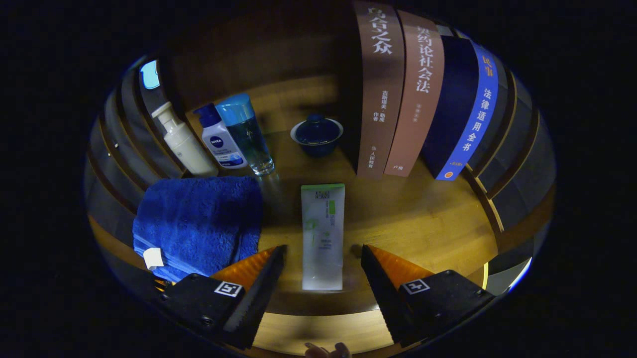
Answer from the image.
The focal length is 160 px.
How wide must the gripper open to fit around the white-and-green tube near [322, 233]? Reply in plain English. roughly 0.044 meters
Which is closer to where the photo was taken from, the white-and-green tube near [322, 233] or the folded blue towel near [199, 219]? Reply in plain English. It's the folded blue towel.
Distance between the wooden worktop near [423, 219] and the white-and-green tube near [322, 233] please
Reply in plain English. Best guess: 0.122 meters.
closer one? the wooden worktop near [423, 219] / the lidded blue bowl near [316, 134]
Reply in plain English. It looks like the wooden worktop is nearer.
